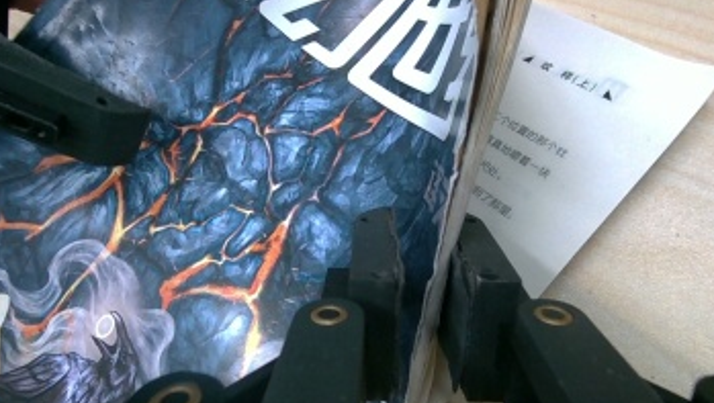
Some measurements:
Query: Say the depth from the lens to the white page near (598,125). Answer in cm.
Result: 12 centimeters or so.
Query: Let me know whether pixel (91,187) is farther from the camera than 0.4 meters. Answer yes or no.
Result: No
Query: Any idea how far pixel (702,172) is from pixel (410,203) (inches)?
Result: Estimated: 3 inches.
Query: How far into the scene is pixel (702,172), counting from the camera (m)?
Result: Around 0.11 meters.
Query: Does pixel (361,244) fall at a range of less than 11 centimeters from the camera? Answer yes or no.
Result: Yes
